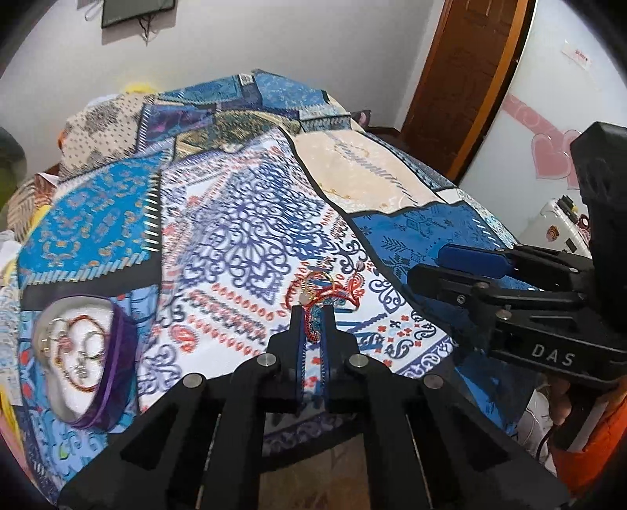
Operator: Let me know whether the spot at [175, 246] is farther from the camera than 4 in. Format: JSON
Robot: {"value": true}
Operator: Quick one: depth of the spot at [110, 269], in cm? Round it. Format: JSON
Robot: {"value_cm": 16}
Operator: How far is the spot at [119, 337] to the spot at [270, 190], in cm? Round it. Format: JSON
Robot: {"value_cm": 16}
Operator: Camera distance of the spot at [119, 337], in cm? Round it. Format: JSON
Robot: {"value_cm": 11}
